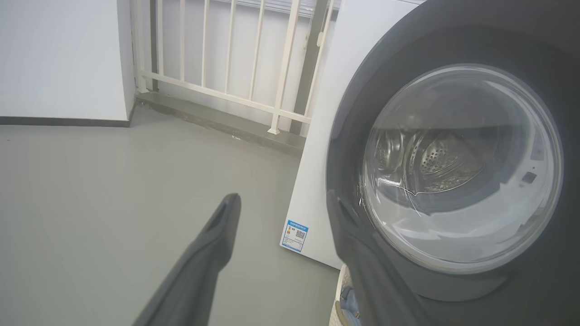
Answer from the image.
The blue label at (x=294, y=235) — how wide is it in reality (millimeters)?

About 64mm.

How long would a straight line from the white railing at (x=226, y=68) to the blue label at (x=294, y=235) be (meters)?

I'd say 1.081m.

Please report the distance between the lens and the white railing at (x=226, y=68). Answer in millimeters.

The camera is 1324mm from the white railing at (x=226, y=68).

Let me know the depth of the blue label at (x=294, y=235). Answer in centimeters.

It's about 65.8cm away.

